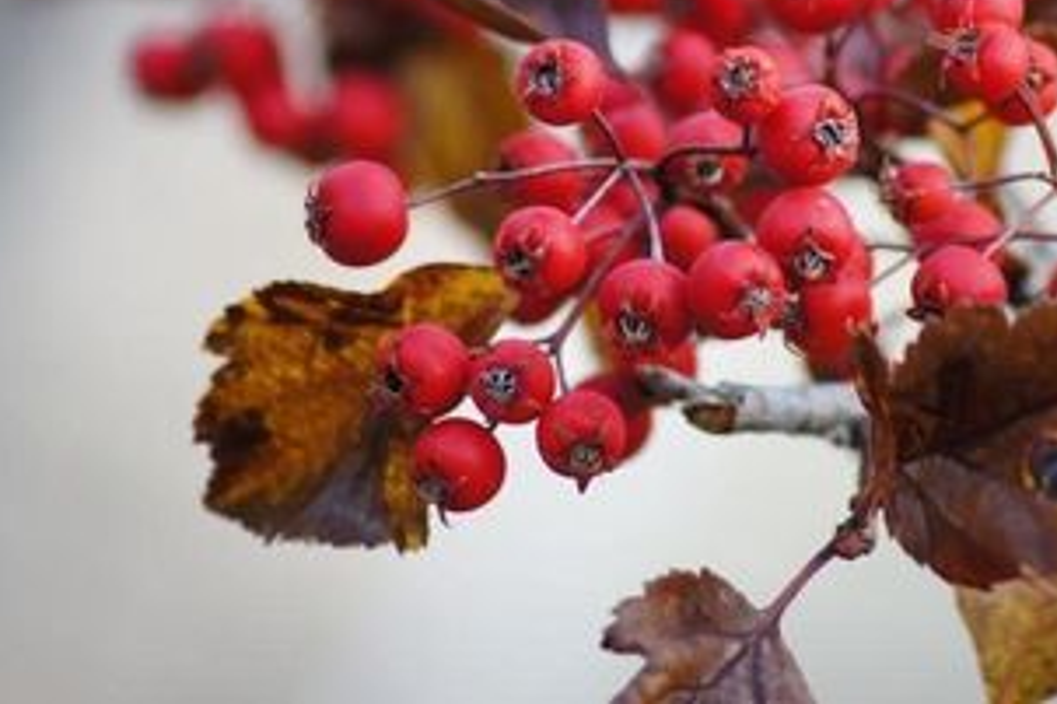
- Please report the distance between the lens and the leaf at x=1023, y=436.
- It's roughly 11.7 in from the lens.
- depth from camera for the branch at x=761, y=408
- 12.8 in.
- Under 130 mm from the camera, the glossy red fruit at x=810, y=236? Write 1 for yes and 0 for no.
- 0
